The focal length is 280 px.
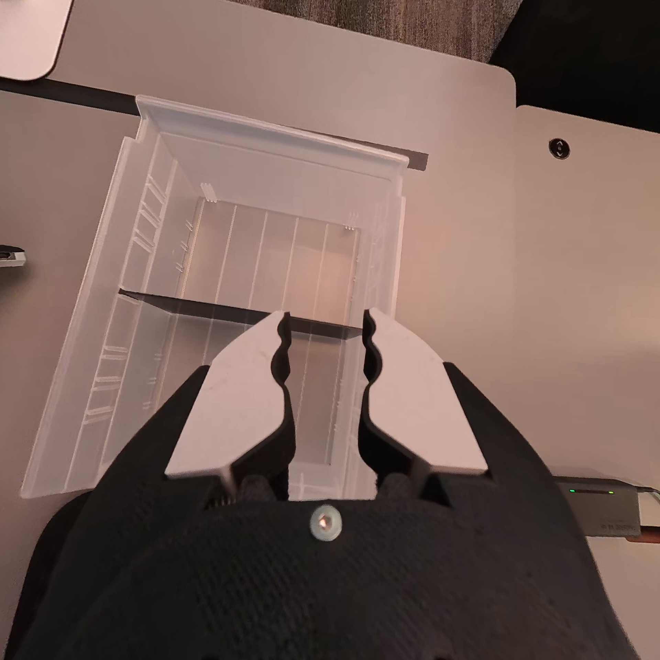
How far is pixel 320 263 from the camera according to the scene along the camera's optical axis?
12.31 inches

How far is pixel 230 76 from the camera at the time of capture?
0.329 metres

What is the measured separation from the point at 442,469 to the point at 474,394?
0.029m

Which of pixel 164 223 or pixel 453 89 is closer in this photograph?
pixel 164 223

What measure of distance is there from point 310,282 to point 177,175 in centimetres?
15.9

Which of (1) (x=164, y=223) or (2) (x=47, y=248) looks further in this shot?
(2) (x=47, y=248)

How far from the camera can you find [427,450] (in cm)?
6.7

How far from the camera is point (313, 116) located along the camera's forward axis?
0.336 m

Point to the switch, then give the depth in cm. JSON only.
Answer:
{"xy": [10, 255], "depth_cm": 25.0}

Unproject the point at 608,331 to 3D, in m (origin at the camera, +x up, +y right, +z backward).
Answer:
(-0.003, 0.380, -0.378)

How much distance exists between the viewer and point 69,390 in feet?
0.588

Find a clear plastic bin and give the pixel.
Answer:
(150, 150)

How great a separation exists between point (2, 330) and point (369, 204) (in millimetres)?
371

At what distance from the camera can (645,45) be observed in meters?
0.447

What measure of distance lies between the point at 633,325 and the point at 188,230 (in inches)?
23.12

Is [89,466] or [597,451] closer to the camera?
[89,466]

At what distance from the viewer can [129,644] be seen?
0.124 feet

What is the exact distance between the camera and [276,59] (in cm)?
34.0

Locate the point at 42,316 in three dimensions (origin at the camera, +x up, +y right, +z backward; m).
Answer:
(0.014, -0.280, -0.269)
